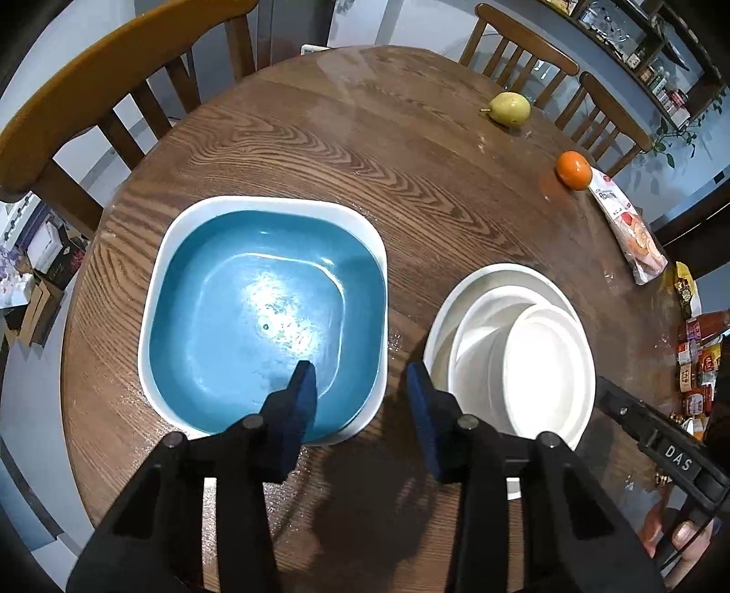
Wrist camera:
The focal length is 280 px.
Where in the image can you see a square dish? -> 256,310
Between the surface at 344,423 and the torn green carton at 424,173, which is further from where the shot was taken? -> not found
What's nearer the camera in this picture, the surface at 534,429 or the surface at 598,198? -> the surface at 534,429
